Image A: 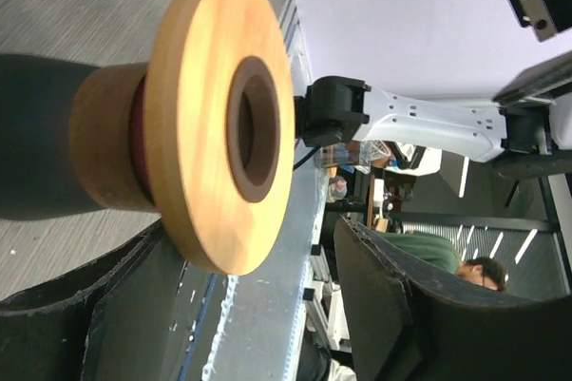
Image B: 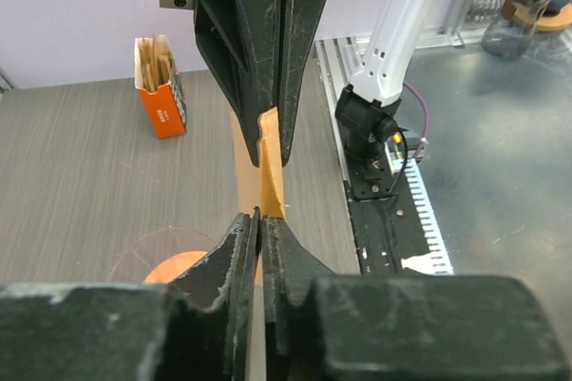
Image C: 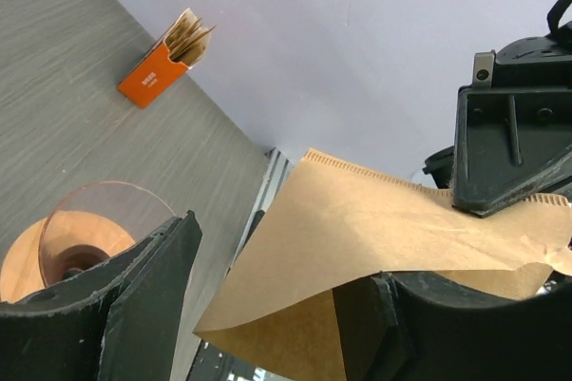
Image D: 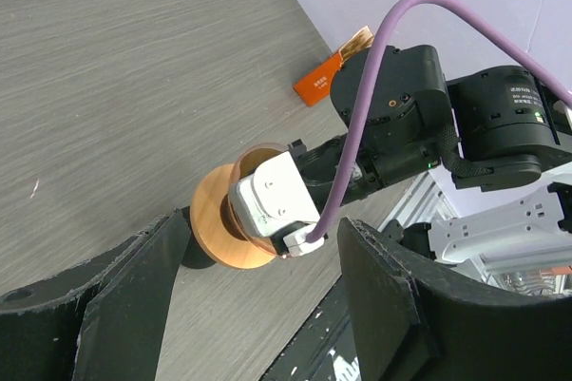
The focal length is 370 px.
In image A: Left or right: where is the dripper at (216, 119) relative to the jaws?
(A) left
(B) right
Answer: A
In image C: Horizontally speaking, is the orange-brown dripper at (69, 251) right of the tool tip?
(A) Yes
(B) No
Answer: B
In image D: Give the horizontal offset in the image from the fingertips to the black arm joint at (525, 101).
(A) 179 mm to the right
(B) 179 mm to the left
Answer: A
